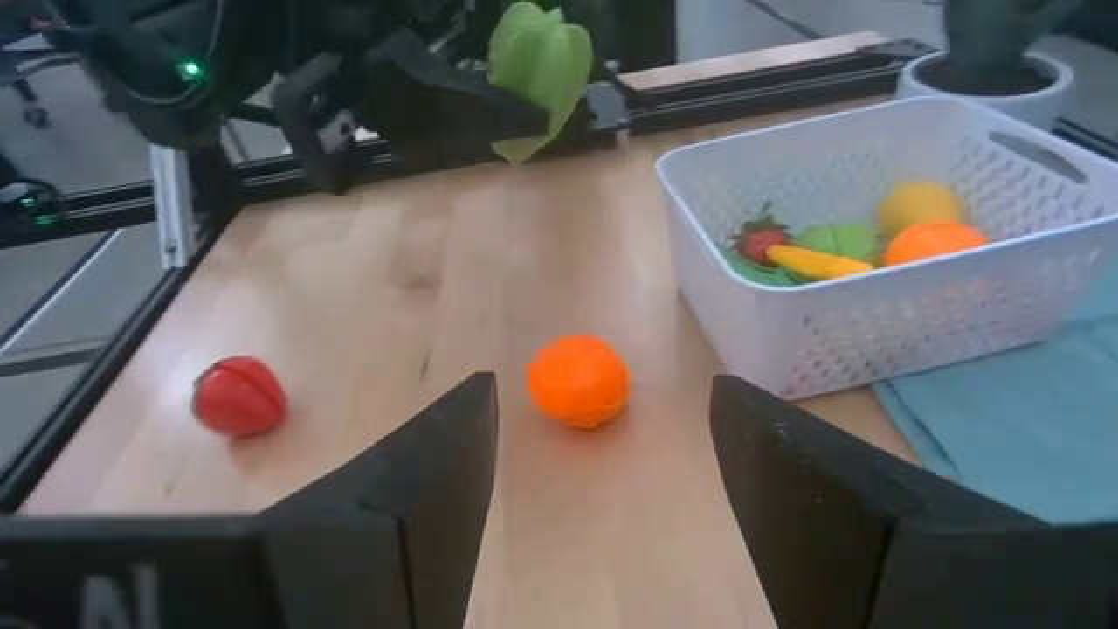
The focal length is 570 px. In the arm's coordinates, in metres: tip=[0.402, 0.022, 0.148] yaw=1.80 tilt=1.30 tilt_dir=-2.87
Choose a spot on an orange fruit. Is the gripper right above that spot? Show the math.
Orange fruit: at (577, 380)
Spot straight below the gripper: below the image
Error right in the image: about -0.021 m
Error up in the image: about 0.134 m
Image right, in the arm's axes = (cos(yaw), sin(yaw)) = (cos(1.80), sin(1.80)) = (-0.227, 0.974)
Image up, in the arm's axes = (-sin(yaw), cos(yaw)) = (-0.974, -0.227)
Move = error right * image right + error up * image up = -0.021 * (-0.227, 0.974) + 0.134 * (-0.974, -0.227) = (-0.126, -0.051) m
Goal = tip + move = (0.402, 0.022) + (-0.126, -0.051) = (0.276, -0.029) m
Distance to move = sqrt((-0.126)^2 + (-0.051)^2) = 0.136 m
Lined up (within 0.02 m)? 0.136 >= 0.02, so no
